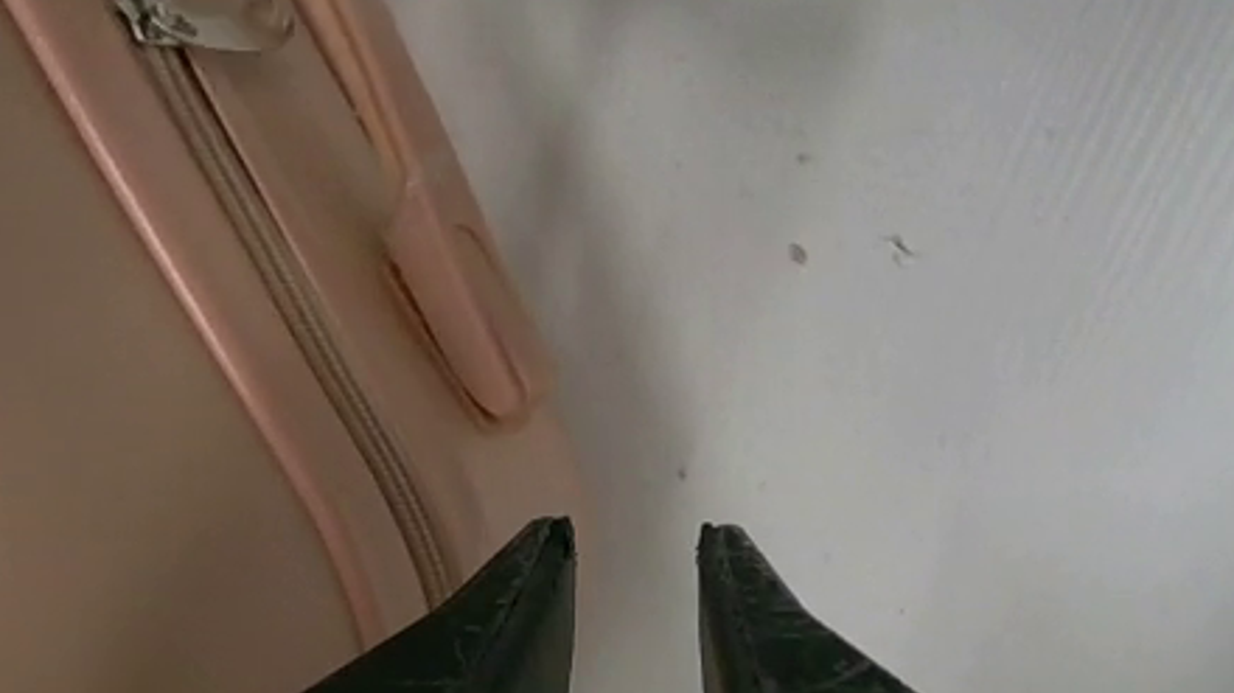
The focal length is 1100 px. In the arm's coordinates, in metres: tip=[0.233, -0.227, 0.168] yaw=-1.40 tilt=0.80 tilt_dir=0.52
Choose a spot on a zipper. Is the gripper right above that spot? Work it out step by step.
Zipper: pixel (164, 29)
Where the gripper would land: (844, 396)
Gap right in the image ~ -0.082 m
Gap up in the image ~ 0.074 m
Image right, in the arm's axes = (cos(yaw), sin(yaw)) = (cos(-1.40), sin(-1.40)) = (0.170, -0.985)
Image up, in the arm's axes = (-sin(yaw), cos(yaw)) = (0.985, 0.170)
Move = gap right * image right + gap up * image up = -0.082 * (0.170, -0.985) + 0.074 * (0.985, 0.170) = (0.059, 0.093) m
New position = tip + move = (0.233, -0.227) + (0.059, 0.093) = (0.292, -0.134) m
Distance to move = sqrt(0.059**2 + 0.093**2) = 0.110 m
Lined up (within 0.02 m)? 0.110 >= 0.02, so no
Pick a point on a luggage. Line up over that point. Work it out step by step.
Luggage: pixel (155, 363)
Where the gripper would land: (844, 396)
Gap right in the image ~ -0.070 m
Gap up in the image ~ 0.023 m
Image right, in the arm's axes = (cos(yaw), sin(yaw)) = (cos(-1.40), sin(-1.40)) = (0.170, -0.985)
Image up, in the arm's axes = (-sin(yaw), cos(yaw)) = (0.985, 0.170)
Move = gap right * image right + gap up * image up = -0.070 * (0.170, -0.985) + 0.023 * (0.985, 0.170) = (0.011, 0.073) m
New position = tip + move = (0.233, -0.227) + (0.011, 0.073) = (0.244, -0.154) m
Distance to move = sqrt(0.011**2 + 0.073**2) = 0.074 m
Lined up already (within 0.02 m)? 0.074 >= 0.02, so no
